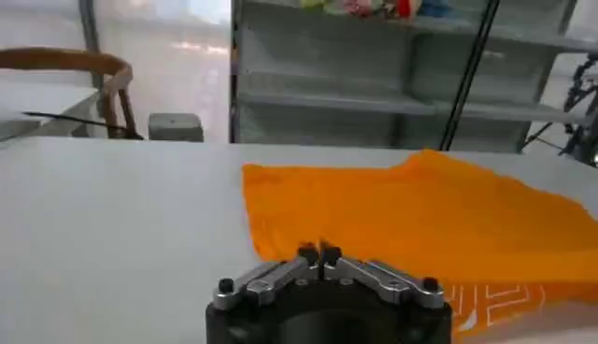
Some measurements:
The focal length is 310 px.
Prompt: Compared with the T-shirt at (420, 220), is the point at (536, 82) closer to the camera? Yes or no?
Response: No

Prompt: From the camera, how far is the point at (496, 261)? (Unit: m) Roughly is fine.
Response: Approx. 0.35 m

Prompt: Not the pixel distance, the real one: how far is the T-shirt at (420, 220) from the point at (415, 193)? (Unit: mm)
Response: Approx. 80 mm

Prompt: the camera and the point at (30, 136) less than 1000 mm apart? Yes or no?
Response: Yes

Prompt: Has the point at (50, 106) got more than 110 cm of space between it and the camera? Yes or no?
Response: No

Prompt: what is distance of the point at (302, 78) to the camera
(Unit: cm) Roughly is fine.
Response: Approx. 156 cm

